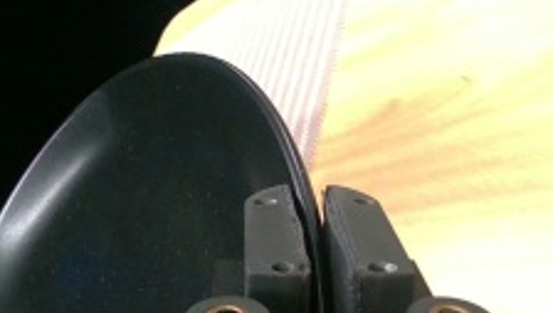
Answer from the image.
front-most of the plate at (137, 274), the spot at (292, 309) - The spot at (292, 309)
depth of the spot at (255, 48) - 45 cm
depth to the spot at (28, 304) - 21 cm
nearest to cam (the spot at (312, 279)|the spot at (514, 205)) - The spot at (312, 279)
